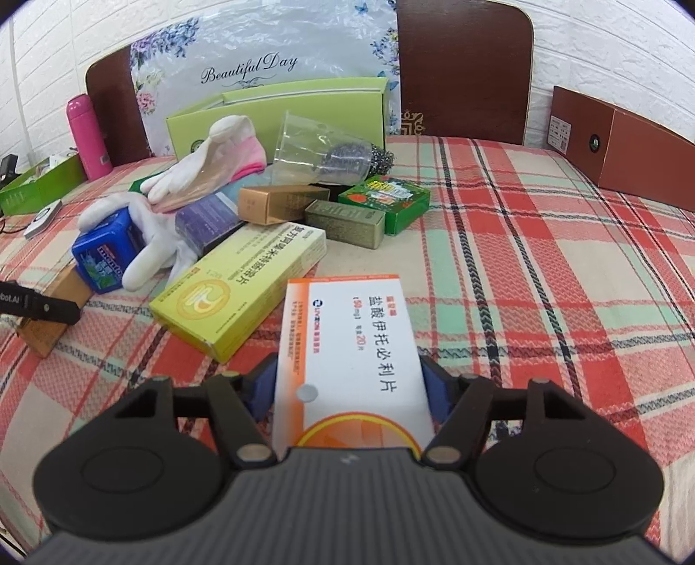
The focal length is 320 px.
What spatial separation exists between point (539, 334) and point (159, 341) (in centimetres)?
24.1

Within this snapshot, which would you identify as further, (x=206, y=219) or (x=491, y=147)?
(x=491, y=147)

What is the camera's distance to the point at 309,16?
1.184 ft

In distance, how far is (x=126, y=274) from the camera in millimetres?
176

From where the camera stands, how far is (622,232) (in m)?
0.25

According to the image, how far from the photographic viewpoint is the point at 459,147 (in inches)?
15.65

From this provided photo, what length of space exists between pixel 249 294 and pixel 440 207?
0.645 ft

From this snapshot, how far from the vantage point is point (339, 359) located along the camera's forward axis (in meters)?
0.13

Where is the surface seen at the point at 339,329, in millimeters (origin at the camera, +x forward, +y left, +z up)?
(145, 4, -22)

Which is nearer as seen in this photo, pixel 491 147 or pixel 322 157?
pixel 322 157

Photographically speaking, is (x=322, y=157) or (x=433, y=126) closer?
(x=322, y=157)

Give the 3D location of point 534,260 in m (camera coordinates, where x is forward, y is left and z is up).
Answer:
(0.228, -0.149, 0.017)

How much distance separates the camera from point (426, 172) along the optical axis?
0.35 metres

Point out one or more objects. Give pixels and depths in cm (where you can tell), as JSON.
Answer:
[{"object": "steel scourer", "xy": [330, 152], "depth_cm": 26.9}, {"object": "yellow medicine box", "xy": [243, 291], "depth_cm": 18.6}, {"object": "brown box", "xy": [621, 148]}]

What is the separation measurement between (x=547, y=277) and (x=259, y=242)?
0.22m

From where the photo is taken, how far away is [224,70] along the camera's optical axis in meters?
0.42

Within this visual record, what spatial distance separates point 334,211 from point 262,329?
0.11 meters

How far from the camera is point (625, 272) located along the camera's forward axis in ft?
0.68
